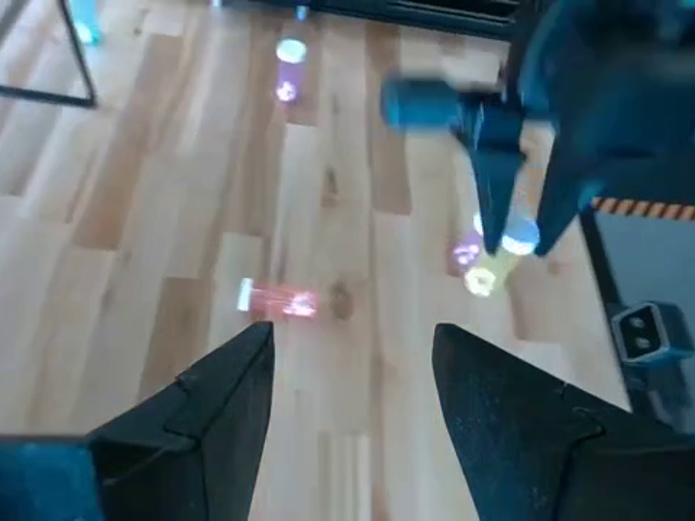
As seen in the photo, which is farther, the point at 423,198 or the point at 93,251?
the point at 423,198

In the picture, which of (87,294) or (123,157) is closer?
(87,294)

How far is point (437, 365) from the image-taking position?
0.104 metres

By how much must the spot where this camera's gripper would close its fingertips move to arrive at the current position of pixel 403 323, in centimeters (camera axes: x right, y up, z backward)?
(4.4, -3.5, -30.0)

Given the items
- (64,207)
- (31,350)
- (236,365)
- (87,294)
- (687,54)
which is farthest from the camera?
(64,207)

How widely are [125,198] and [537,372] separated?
0.414 meters

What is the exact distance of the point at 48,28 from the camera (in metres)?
0.498

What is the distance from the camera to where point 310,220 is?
0.441 m

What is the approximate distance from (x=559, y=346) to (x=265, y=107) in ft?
1.227

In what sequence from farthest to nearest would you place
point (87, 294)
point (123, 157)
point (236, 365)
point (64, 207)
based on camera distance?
point (123, 157)
point (64, 207)
point (87, 294)
point (236, 365)

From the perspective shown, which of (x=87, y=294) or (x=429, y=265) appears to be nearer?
(x=87, y=294)

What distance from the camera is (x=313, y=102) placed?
516 mm

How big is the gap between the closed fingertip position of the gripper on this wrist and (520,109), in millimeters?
185

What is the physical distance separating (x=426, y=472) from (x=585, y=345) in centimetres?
19.3

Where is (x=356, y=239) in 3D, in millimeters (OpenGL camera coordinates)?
(8, 20, -440)

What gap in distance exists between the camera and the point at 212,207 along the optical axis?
0.427 meters

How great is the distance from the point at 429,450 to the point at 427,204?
23.3 cm

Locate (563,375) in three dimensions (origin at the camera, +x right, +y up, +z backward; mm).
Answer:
(187, -100, -415)

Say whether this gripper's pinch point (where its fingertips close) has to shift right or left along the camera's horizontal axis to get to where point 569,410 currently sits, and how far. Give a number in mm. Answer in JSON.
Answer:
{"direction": "right", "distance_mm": 28}

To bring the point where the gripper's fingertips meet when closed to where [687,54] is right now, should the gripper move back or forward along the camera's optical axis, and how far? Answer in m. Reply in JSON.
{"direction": "forward", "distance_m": 0.101}

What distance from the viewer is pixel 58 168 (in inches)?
16.36

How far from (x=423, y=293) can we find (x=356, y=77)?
0.278 meters

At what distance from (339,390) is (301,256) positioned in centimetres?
12.2

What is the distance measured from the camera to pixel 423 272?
1.437 ft

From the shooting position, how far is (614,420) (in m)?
0.066

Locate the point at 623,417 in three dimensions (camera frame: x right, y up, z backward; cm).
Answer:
(3.9, -2.2, -6.7)

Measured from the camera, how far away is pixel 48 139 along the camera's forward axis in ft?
1.405
